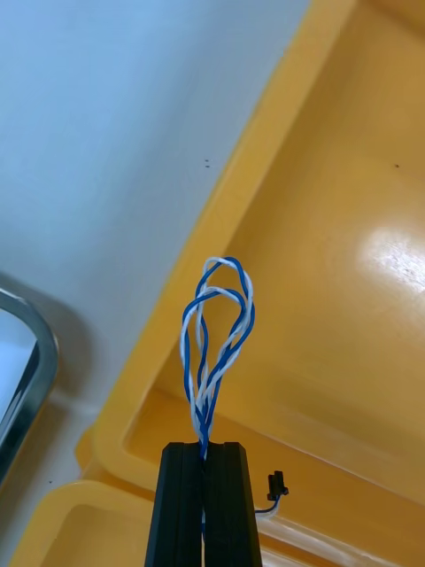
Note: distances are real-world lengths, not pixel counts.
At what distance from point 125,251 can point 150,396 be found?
0.096 m

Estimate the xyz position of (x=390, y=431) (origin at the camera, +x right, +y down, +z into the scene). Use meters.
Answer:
(0.137, 0.109, 0.255)

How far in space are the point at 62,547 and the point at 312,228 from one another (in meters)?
0.299

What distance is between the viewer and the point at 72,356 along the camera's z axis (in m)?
0.235

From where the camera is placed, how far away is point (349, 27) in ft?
0.656

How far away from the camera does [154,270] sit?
224mm

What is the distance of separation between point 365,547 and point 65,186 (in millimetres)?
275

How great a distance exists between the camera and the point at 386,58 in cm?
20.4

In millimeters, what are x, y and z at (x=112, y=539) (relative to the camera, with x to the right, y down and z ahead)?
(-70, 197, 264)

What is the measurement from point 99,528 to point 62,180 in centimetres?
25.3

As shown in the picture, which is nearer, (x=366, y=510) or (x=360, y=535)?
(x=360, y=535)

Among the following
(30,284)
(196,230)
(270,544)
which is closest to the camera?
(196,230)

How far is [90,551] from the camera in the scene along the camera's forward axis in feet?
0.872

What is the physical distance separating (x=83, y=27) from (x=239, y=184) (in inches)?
5.39

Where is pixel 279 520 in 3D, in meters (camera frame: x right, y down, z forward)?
(0.041, 0.130, 0.189)

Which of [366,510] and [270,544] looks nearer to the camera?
[270,544]

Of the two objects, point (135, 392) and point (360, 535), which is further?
point (360, 535)

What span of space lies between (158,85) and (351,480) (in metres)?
0.299

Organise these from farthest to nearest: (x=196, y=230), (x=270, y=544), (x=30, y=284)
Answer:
(x=30, y=284) > (x=270, y=544) > (x=196, y=230)

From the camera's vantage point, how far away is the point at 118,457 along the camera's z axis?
17.5 centimetres

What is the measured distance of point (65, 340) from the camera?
0.761 ft

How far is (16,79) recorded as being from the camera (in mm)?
197

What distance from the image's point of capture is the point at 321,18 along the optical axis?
0.139 metres
